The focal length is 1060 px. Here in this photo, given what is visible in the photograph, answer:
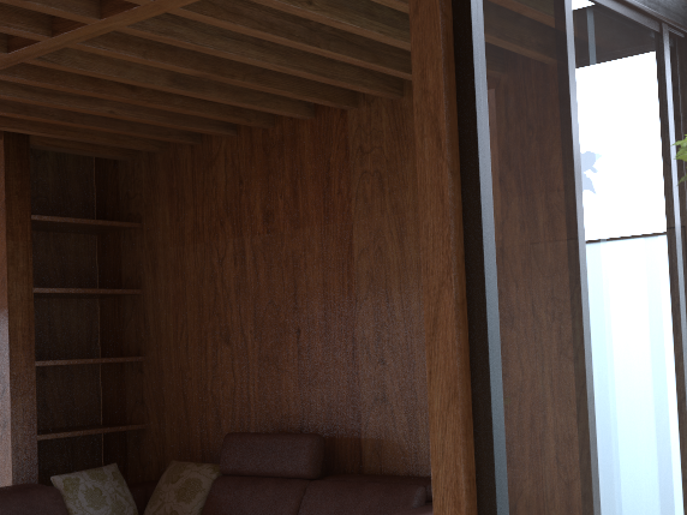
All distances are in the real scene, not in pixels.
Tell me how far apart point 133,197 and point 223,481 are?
1.86m

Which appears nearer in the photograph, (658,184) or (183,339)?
(658,184)

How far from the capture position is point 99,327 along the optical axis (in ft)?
21.0

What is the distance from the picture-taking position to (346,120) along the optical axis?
17.0ft

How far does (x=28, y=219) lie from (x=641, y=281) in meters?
3.96

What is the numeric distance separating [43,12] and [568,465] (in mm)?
2272

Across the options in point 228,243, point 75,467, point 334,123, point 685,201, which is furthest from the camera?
point 75,467

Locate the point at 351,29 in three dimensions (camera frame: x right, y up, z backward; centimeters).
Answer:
(3, 82, -387)

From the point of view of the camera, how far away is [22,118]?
16.8 ft

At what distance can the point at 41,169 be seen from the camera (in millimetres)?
6212

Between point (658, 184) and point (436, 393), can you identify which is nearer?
point (658, 184)

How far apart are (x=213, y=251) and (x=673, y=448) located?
3.72m

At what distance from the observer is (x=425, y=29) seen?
2779 millimetres

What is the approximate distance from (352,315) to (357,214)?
48 centimetres

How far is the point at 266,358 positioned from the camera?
18.0 ft

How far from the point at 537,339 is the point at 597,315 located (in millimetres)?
178

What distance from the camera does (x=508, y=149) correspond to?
2.69 m

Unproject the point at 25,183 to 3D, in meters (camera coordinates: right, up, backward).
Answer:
(-1.63, 0.38, -5.65)

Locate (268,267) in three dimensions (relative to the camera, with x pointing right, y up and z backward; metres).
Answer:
(-0.38, -0.05, -5.49)

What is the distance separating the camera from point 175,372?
19.5 feet

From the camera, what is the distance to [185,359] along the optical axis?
5885mm

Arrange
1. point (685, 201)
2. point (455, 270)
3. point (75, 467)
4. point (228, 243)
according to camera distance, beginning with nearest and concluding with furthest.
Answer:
point (685, 201)
point (455, 270)
point (228, 243)
point (75, 467)
